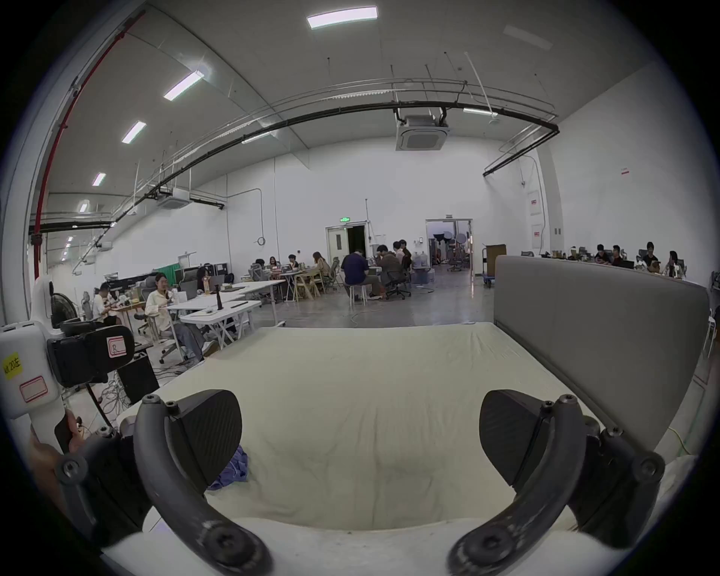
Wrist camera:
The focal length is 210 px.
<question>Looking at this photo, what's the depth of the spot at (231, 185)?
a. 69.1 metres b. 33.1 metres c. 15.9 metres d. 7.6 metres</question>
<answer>d</answer>
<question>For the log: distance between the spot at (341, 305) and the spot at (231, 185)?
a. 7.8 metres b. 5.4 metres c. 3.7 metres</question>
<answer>a</answer>
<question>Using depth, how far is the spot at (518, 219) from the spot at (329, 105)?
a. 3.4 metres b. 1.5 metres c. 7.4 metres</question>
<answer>c</answer>
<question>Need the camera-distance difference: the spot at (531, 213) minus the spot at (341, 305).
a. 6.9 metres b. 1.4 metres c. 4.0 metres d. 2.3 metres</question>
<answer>b</answer>
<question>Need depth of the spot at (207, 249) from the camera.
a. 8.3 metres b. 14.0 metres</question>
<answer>a</answer>
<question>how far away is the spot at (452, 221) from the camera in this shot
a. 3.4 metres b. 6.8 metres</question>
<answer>b</answer>
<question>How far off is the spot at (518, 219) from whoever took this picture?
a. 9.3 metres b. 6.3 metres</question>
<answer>b</answer>
